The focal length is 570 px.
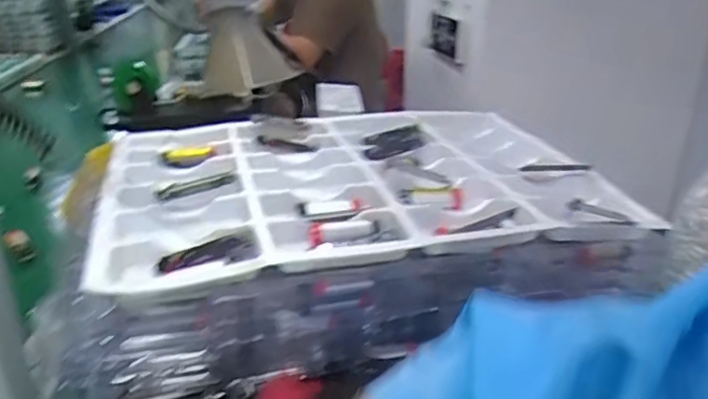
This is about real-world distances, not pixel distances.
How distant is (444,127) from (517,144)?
0.086 metres

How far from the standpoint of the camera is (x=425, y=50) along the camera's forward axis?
7.308ft

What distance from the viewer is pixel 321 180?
1.764ft

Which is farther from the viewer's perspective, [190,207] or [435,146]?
[435,146]

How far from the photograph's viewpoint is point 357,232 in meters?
0.441

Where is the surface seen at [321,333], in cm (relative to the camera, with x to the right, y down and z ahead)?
(-2.5, 10.0, 42.6)

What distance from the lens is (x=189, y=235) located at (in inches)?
17.49

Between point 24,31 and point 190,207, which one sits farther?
point 24,31

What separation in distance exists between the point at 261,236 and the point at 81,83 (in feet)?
7.708

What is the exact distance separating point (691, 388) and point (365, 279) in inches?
9.20

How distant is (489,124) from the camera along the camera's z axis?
0.706 meters

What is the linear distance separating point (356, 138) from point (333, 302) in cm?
26.7

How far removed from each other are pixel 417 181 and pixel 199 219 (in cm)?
19.1

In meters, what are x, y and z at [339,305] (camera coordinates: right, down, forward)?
(-0.011, 0.079, 0.424)

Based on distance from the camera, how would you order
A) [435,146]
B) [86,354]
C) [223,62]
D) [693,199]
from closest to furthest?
1. [86,354]
2. [435,146]
3. [223,62]
4. [693,199]

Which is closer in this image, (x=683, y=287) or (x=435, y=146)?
(x=683, y=287)

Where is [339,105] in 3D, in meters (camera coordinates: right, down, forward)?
(-0.032, -0.206, 1.251)

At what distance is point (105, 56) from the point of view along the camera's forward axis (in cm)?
254.7

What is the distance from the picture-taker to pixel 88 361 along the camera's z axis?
376 millimetres

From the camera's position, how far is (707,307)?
0.229 meters

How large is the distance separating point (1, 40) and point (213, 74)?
4.745 feet

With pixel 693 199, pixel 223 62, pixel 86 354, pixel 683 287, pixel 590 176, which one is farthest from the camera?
pixel 693 199

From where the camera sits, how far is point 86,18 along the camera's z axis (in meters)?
2.606
